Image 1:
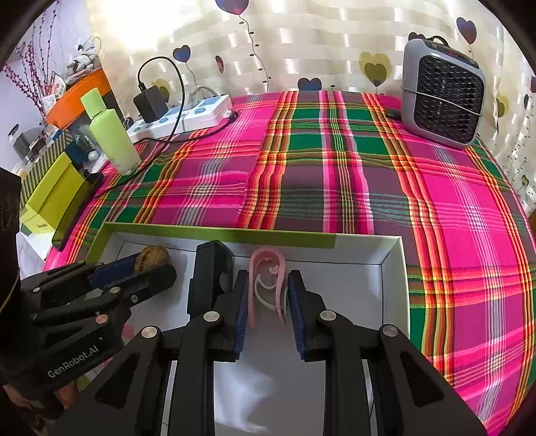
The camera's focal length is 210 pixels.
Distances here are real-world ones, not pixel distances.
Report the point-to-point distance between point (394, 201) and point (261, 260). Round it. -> 12 centimetres.
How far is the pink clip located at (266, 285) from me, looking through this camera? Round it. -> 12 centimetres.
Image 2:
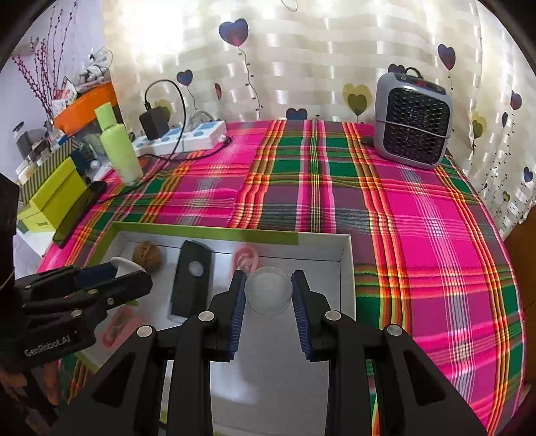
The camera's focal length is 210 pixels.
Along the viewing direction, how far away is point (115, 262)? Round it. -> 13 centimetres.
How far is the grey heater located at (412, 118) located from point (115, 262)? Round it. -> 36 centimetres.
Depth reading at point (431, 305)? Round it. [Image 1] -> 10 centimetres.
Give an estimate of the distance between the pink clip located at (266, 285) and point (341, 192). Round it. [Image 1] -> 10 centimetres.
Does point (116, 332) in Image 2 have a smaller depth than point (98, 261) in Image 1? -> Yes.
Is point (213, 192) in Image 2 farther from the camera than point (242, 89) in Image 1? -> No.
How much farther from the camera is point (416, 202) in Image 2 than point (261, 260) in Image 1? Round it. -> 7 centimetres.
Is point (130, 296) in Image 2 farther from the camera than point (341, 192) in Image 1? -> No.
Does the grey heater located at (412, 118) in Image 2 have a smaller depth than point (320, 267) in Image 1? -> No.
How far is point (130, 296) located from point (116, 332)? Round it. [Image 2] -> 6 centimetres.
